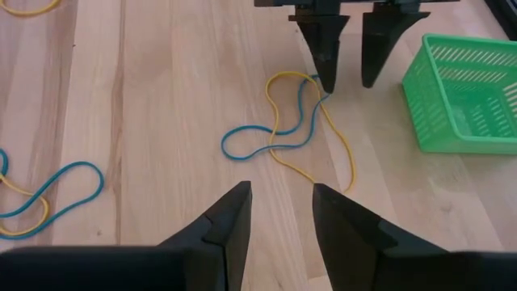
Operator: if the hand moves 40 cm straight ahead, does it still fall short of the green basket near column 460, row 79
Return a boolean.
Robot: false
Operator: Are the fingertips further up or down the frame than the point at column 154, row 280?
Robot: up
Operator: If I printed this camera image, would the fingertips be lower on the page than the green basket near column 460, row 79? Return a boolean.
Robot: true
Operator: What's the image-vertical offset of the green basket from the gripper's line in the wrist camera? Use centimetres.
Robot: 2.3 cm up
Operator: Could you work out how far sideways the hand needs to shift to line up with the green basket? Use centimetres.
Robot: 21.8 cm to the right
